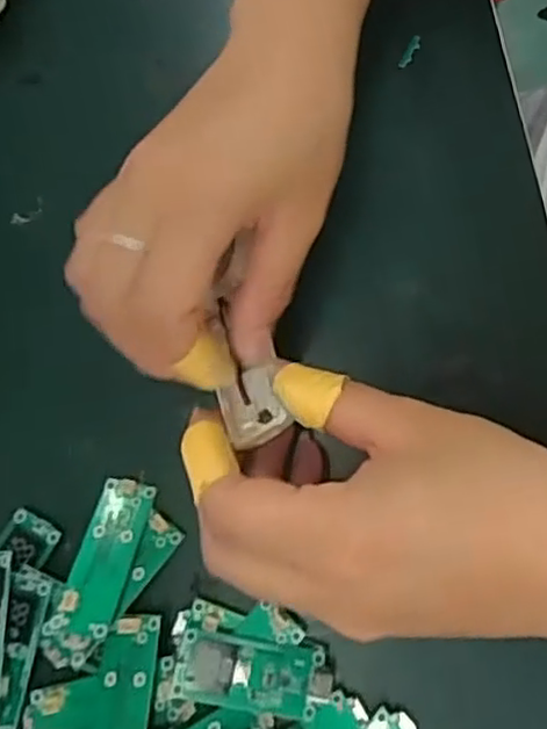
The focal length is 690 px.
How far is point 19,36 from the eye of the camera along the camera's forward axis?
1.072 ft

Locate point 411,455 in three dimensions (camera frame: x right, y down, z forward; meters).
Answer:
(0.043, 0.024, 0.217)

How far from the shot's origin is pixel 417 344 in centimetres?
28.2

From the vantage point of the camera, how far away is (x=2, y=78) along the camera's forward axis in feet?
1.072

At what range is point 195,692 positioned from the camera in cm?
26.8

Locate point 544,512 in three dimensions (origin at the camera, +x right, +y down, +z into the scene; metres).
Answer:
(0.079, 0.040, 0.208)

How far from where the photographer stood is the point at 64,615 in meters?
0.274

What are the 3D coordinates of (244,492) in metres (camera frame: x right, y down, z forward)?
(-0.006, 0.032, 0.219)

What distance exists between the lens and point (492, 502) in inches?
8.20

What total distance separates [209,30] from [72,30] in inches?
2.57

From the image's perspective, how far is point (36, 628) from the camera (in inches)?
11.05

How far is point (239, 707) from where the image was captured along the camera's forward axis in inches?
10.56

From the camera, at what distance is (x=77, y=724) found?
281mm

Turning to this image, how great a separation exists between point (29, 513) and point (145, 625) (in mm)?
59
